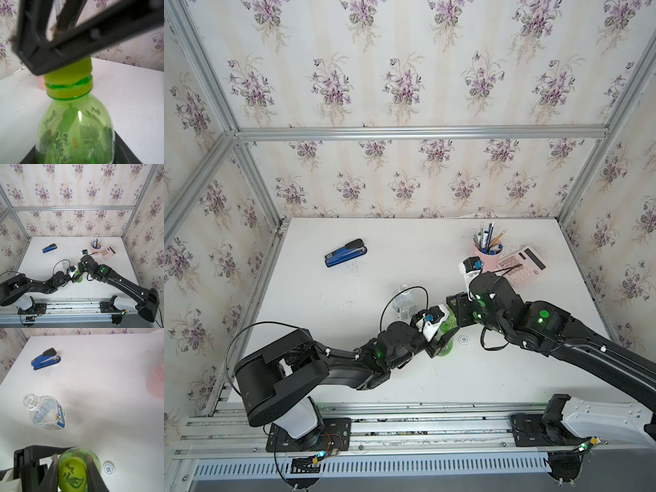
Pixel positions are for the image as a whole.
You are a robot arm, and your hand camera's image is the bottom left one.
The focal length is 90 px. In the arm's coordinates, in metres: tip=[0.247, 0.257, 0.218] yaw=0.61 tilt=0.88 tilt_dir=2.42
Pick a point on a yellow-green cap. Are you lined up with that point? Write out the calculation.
Yellow-green cap: at (72, 474)
Going straight down, the gripper lands at: (72, 461)
Offset right in the picture ≈ 0.003 m
Offset up in the picture ≈ -0.007 m
Picture right, in the arm's axes = (cos(yaw), sin(yaw)) = (cos(0.61), sin(0.61)) = (0.820, 0.573)
Picture up, in the arm's axes = (-sin(yaw), cos(yaw)) = (-0.573, 0.820)
Move = offset right * picture right + offset up * picture up = 0.003 * (0.820, 0.573) + (-0.007) * (-0.573, 0.820) = (0.006, -0.004) m
New position = tip + move = (0.247, 0.257) + (0.006, -0.004) = (0.253, 0.253) m
Length of the move = sqrt(0.006^2 + (-0.004)^2) = 0.007 m
Lined up (within 0.02 m)? 0.007 < 0.02, so yes
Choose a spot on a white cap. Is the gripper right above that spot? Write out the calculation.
White cap: at (108, 469)
Going straight down, the gripper lands at: (72, 461)
Offset right in the picture ≈ 0.046 m
Offset up in the picture ≈ -0.038 m
Picture right, in the arm's axes = (cos(yaw), sin(yaw)) = (cos(0.61), sin(0.61)) = (0.820, 0.573)
Picture up, in the arm's axes = (-sin(yaw), cos(yaw)) = (-0.573, 0.820)
Move = offset right * picture right + offset up * picture up = 0.046 * (0.820, 0.573) + (-0.038) * (-0.573, 0.820) = (0.059, -0.005) m
New position = tip + move = (0.247, 0.257) + (0.059, -0.005) = (0.306, 0.252) m
Length of the move = sqrt(0.059^2 + (-0.005)^2) = 0.059 m
Lined up (within 0.02 m)? 0.059 >= 0.02, so no
